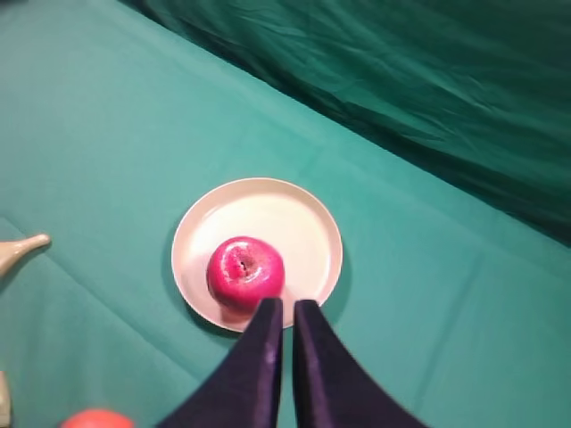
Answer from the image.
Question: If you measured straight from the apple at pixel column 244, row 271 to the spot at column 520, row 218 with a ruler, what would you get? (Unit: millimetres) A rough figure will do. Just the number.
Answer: 348

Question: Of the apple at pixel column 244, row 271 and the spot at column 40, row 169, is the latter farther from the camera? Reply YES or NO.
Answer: YES

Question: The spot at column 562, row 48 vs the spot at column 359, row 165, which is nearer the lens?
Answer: spot at column 562, row 48

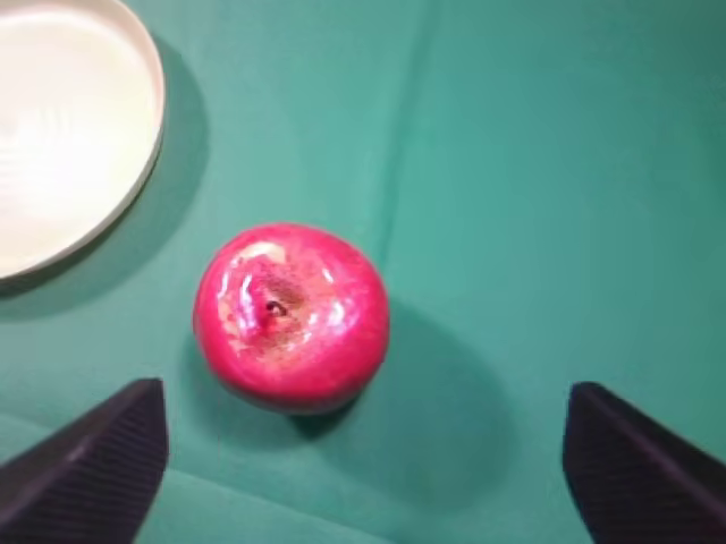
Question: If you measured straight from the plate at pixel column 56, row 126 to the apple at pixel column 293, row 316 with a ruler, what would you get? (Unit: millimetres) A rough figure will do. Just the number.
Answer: 202

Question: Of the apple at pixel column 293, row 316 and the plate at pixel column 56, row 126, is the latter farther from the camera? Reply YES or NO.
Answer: YES

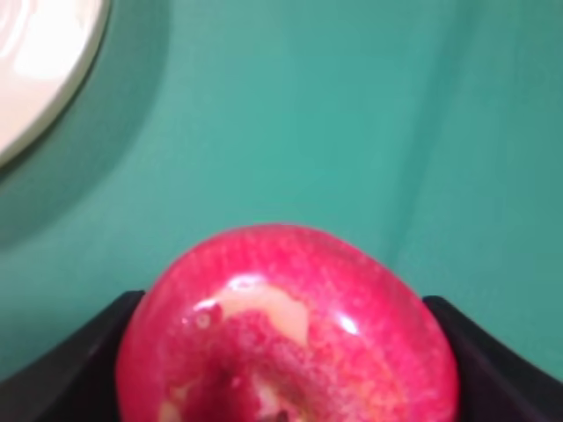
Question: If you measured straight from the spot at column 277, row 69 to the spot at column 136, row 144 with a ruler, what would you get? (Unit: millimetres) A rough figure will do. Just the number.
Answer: 61

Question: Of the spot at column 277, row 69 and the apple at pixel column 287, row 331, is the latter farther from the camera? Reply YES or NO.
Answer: NO

